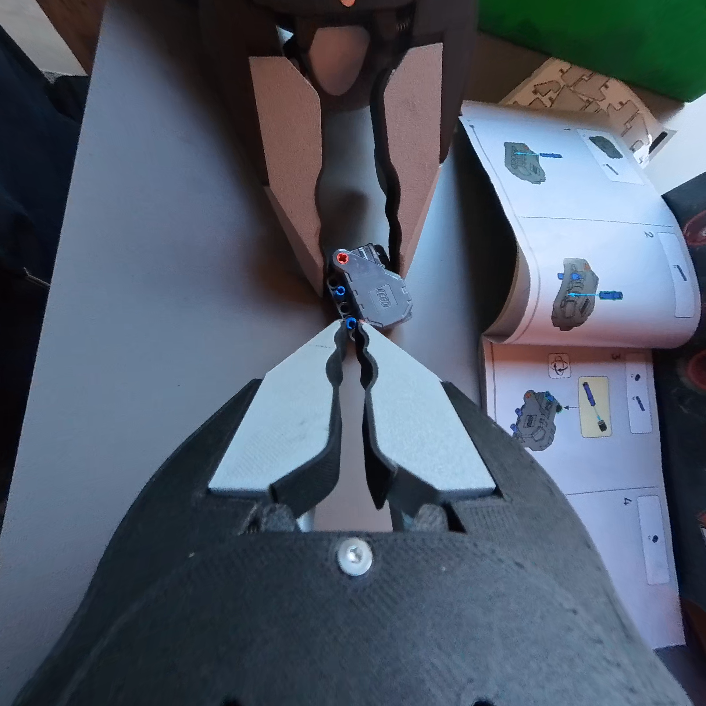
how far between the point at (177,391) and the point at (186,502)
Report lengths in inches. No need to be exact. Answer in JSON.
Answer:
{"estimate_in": 5}
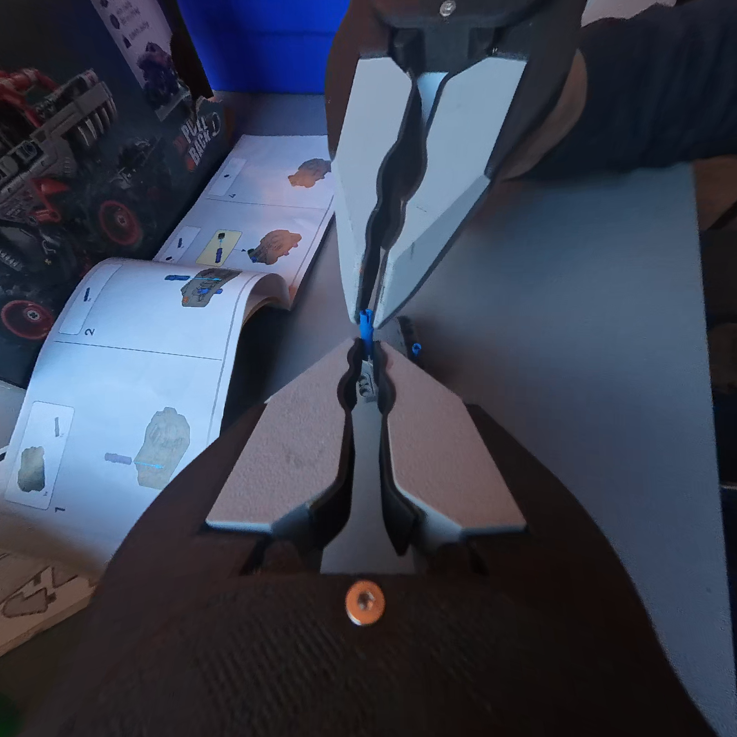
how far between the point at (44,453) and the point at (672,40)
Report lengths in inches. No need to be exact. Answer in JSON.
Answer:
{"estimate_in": 17}
